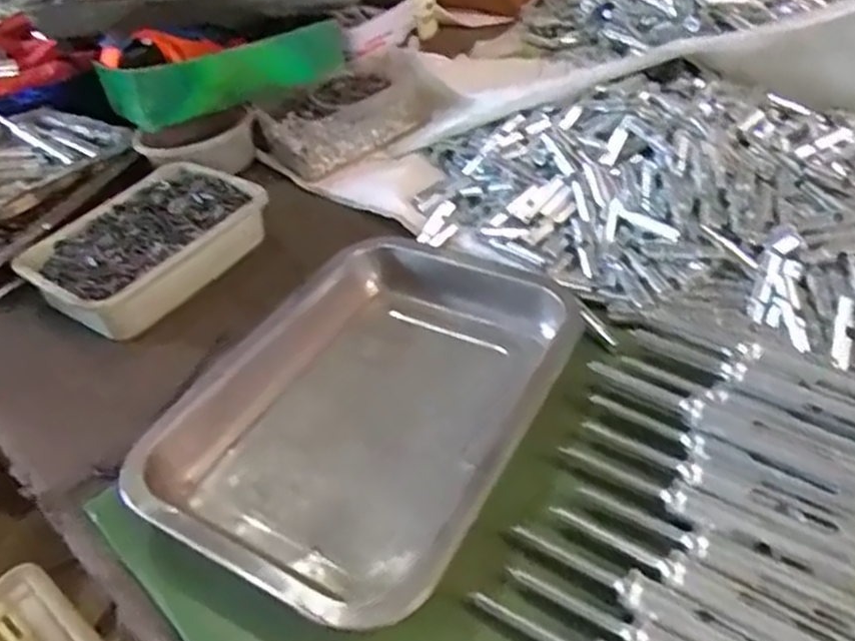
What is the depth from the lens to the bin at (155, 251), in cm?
62.1
